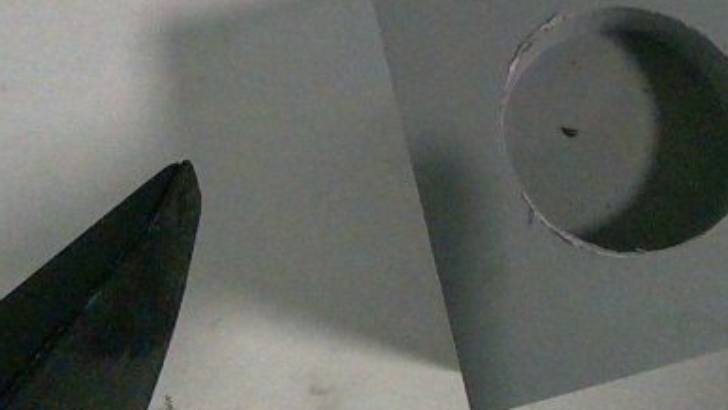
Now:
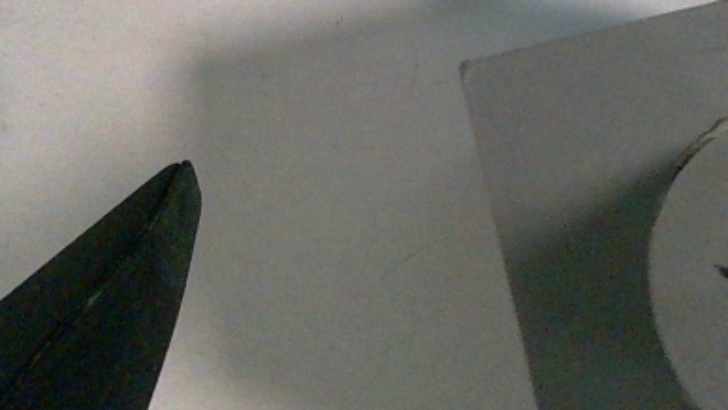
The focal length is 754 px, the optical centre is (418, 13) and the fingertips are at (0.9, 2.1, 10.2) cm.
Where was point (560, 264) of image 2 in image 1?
[442, 123]
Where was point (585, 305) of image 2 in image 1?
[460, 150]
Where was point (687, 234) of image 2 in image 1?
[536, 102]
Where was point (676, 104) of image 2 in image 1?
[521, 6]
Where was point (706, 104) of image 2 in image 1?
[542, 5]
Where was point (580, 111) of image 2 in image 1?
[455, 14]
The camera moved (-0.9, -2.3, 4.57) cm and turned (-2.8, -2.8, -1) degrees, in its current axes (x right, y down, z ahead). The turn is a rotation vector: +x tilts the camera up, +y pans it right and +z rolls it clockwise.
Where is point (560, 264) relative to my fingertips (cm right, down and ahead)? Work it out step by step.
Match in image 1: (442, 123)
Lens distortion: small
Corrected for the turn = (442, 123) rotated by (2.8, 2.8, 1) degrees = (477, 87)
Shift in y = 87 - 264 = -177 px
Pixels from centre = 87 - 13 = 74 px
Depth = (focal length * move down - pixels from centre * move ahead) / shift = (754 * (-2.3) - 74 * 4.57) / (-177) = (-1734.2 - 338.18) / (-177) = -2072.38 / (-177) = 11.7 cm
Right of the camera = (x - centre x) * depth / focal length = (560 - 418) * 11.7 / 754 = 2.2 cm
Down from the camera = (y - centre y) * depth / focal length = (264 - 13) * 11.7 / 754 = 3.9 cm
Offset = (right, down, depth) - fingertips = (2.2, 3.9, 11.7) - (0.9, 2.1, 10.2) = (1.3, 1.8, 1.5) cm
Between the fingers? no
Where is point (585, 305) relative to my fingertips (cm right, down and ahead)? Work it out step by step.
Match in image 1: (460, 150)
Lens distortion: small
Corrected for the turn = (460, 150) rotated by (2.8, 2.8, 1) degrees = (495, 114)
Shift in y = 114 - 305 = -191 px
Pixels from centre = 114 - 13 = 101 px
Depth = (focal length * move down - pixels from centre * move ahead) / shift = (754 * (-2.3) - 101 * 4.57) / (-191) = (-1734.2 - 461.57) / (-191) = -2195.77 / (-191) = 11.5 cm
Right of the camera = (x - centre x) * depth / focal length = (585 - 418) * 11.5 / 754 = 2.5 cm
Down from the camera = (y - centre y) * depth / focal length = (305 - 13) * 11.5 / 754 = 4.5 cm
Offset = (right, down, depth) - fingertips = (2.5, 4.5, 11.5) - (0.9, 2.1, 10.2) = (1.6, 2.4, 1.3) cm
Between the fingers? no
